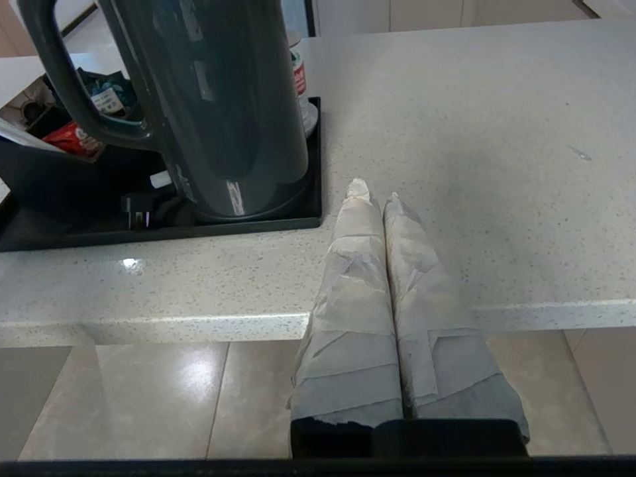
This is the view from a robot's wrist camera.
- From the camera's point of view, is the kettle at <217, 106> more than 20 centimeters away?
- yes
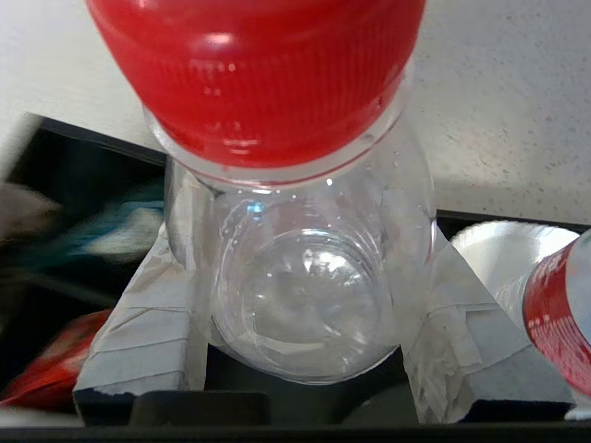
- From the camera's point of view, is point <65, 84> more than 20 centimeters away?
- yes
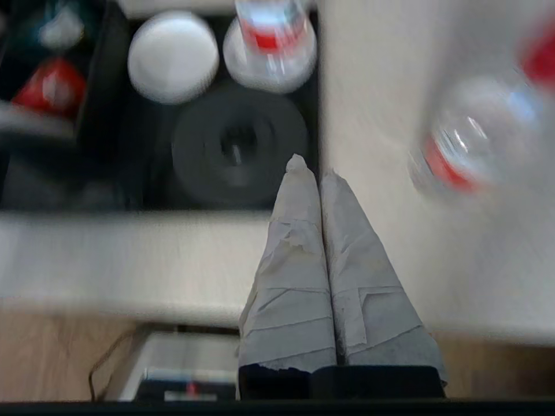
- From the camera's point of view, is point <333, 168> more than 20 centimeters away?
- yes
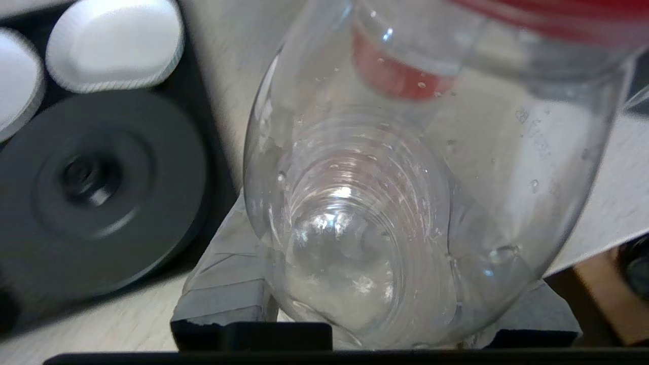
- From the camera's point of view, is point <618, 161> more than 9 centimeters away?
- yes
